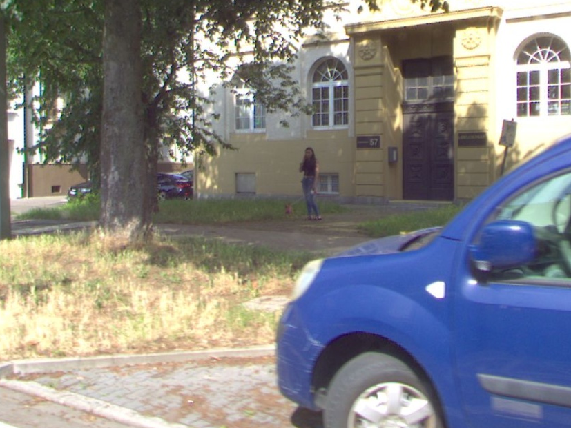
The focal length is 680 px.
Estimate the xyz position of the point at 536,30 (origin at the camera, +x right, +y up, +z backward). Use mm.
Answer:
(6901, 4884, -18552)

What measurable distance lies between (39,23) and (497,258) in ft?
53.8

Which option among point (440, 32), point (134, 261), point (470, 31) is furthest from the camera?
point (440, 32)

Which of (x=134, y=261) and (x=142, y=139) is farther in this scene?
(x=142, y=139)

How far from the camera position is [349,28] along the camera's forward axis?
68.1 feet

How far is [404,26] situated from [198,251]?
1305cm

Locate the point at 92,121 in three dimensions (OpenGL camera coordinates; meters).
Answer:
(-4.21, 1.93, -14.54)

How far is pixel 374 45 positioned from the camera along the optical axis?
20608mm

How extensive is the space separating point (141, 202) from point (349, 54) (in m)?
13.2

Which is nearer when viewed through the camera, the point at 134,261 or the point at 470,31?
the point at 134,261

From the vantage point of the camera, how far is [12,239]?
12.2 meters

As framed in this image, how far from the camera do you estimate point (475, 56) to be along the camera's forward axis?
61.9 feet

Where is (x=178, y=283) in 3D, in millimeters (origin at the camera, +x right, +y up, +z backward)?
(-1267, -778, -8024)

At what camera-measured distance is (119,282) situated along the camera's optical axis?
311 inches

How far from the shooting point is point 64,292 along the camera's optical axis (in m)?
7.38

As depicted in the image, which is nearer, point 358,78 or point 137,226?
point 137,226

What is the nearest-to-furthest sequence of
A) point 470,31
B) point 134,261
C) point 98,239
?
point 134,261
point 98,239
point 470,31

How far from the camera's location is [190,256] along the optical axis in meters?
9.28

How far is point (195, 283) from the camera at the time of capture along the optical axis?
8.02m

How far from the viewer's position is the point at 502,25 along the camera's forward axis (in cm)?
1889

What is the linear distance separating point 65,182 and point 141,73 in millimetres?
30306

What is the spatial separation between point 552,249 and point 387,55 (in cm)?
1836

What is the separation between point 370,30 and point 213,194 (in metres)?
8.36
